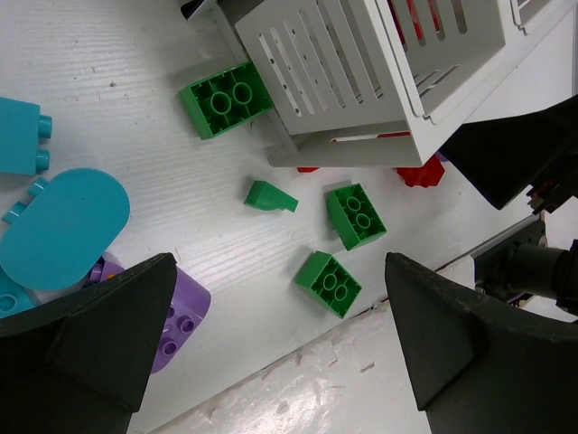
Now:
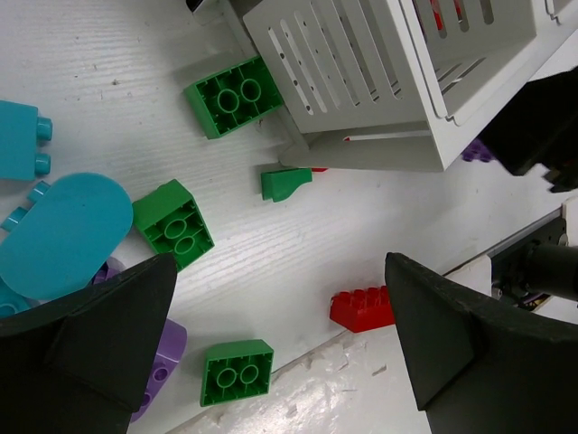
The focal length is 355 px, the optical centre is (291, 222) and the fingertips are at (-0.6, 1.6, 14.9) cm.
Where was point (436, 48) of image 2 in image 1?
[416, 56]
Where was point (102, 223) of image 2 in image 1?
[100, 217]
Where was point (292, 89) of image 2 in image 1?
[281, 93]
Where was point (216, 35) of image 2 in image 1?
[209, 41]
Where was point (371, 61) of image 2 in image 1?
[355, 67]
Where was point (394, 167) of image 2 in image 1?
[376, 164]
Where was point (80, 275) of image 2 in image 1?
[78, 268]
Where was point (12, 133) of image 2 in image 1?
[15, 129]
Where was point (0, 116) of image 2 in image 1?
[4, 113]
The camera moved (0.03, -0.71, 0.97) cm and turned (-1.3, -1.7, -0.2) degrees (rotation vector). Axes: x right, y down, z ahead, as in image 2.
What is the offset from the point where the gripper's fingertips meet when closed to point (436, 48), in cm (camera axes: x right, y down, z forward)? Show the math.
Match in image 1: (416, 56)
Lens distortion: small
With the camera's turn undone = (416, 56) rotated by (1.3, 1.7, 0.2) degrees = (430, 45)
Disparity in x = 430 - 436 = -6 px, too small to triangulate
Depth ≈ 20.2 cm
Right of the camera ≈ 8.4 cm
Down from the camera ≈ -10.0 cm
From the fingertips = (right, down, depth) - fingertips = (8.4, -10.0, 20.2) - (-0.6, 1.6, 14.9) = (9.0, -11.6, 5.3) cm
If I closed now, would that point be between the fingertips? no
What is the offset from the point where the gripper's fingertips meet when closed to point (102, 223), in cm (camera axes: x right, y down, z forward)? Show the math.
Match in image 1: (100, 217)
Lens distortion: small
With the camera's turn undone = (100, 217) rotated by (1.3, 1.7, 0.2) degrees = (113, 208)
Disparity in y = 208 - 223 = -15 px
Pixels from centre = 208 - 222 = -14 px
Depth = (focal length * move down - pixels from centre * move ahead) / disparity = (355 * (-0.71) - (-14) * 0.97) / (-15) = (-252.05 - (-13.58)) / (-15) = -238.47 / (-15) = 15.9 cm
Right of the camera = (x - centre x) * depth / focal length = (102 - 291) * 15.9 / 355 = -8.5 cm
Down from the camera = (y - centre y) * depth / focal length = (223 - 222) * 15.9 / 355 = 0.0 cm
From the fingertips = (right, down, depth) - fingertips = (-8.5, 0.0, 15.9) - (-0.6, 1.6, 14.9) = (-7.9, -1.6, 1.0) cm
If I closed now, would that point be between the fingertips? no
